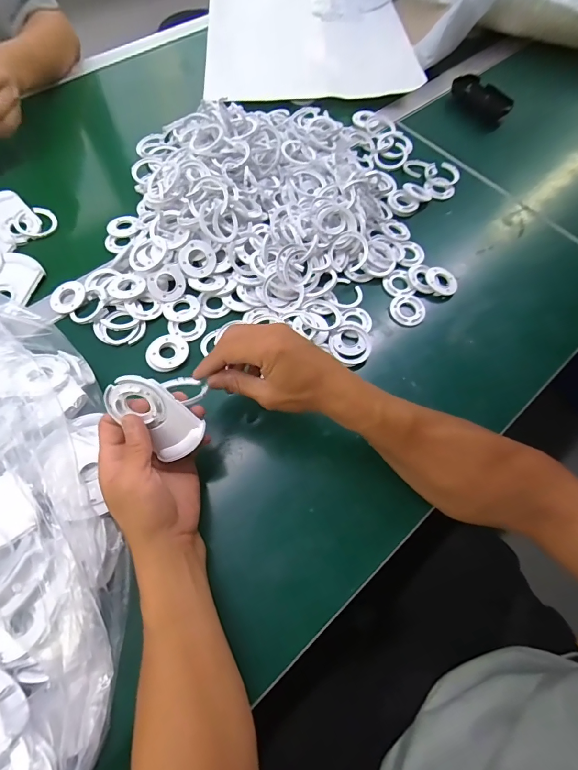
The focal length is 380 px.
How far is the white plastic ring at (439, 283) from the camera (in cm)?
49.5
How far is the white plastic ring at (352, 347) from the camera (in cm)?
45.0
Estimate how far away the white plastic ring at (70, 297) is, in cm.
45.7
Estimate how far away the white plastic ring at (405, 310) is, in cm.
48.0
